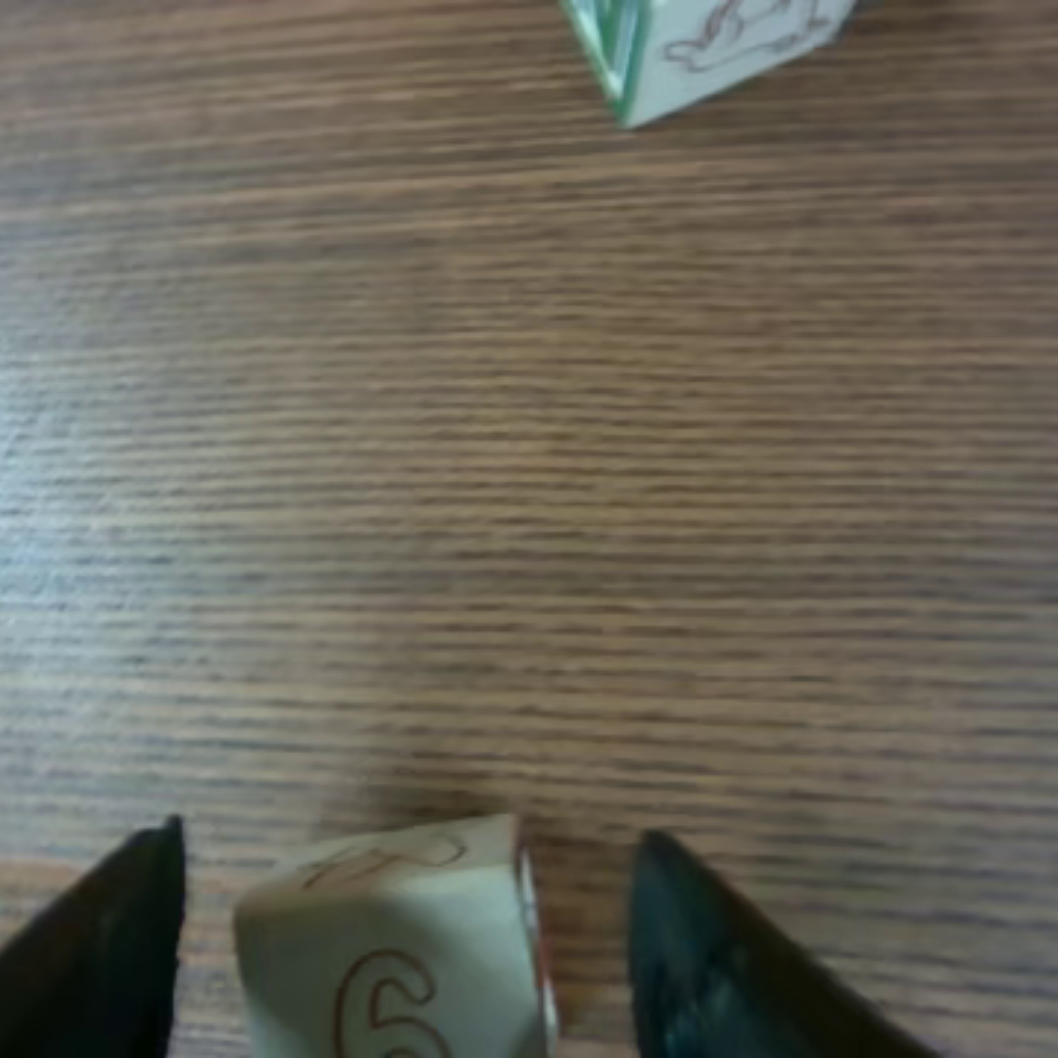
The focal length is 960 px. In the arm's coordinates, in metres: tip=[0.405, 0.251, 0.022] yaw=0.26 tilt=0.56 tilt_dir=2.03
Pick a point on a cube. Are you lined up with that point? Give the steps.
Cube: pixel (392, 956)
Spot straight below the gripper: (403, 875)
Gap right in the image ≈ 0.000 m
Gap up in the image ≈ -0.006 m
Image right, in the arm's axes = (cos(yaw), sin(yaw)) = (cos(0.26), sin(0.26)) = (0.966, 0.257)
Image up, in the arm's axes = (-sin(yaw), cos(yaw)) = (-0.257, 0.966)
Move = gap right × image right + gap up × image up = 0.000 × (0.966, 0.257) + (-0.006) × (-0.257, 0.966) = (0.002, -0.006) m
New position = tip + move = (0.405, 0.251) + (0.002, -0.006) = (0.407, 0.245) m
Distance to move = √(0.002² + (-0.006)²) = 0.006 m
Lined up (within 0.02 m)? 0.006 < 0.02, so yes
